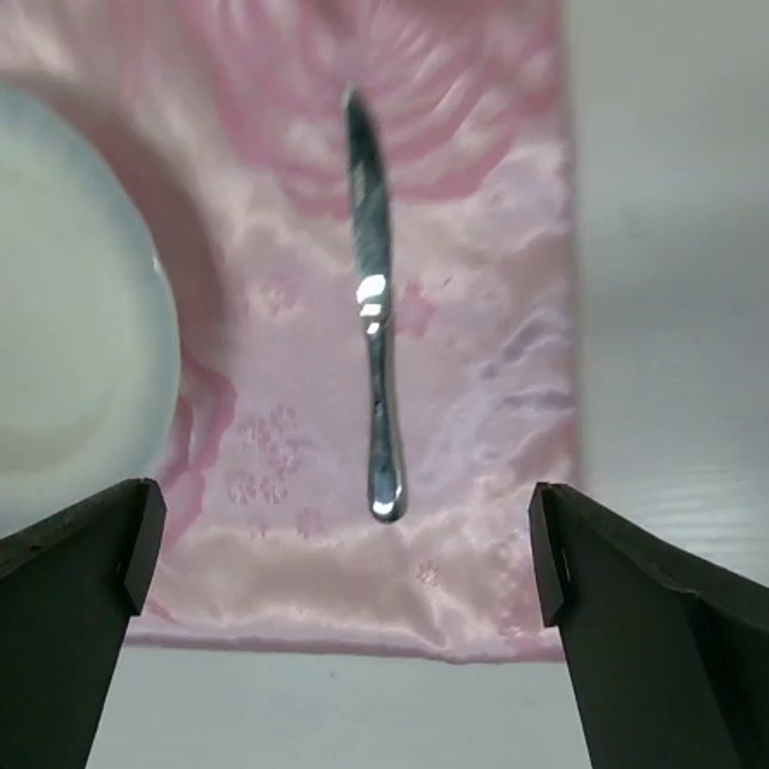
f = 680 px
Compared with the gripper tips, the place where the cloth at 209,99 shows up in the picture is higher.
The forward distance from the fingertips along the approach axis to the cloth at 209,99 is 19.7 centimetres.
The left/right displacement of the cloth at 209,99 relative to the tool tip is 6.2 centimetres to the left.
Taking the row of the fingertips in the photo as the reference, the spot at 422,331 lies above it.
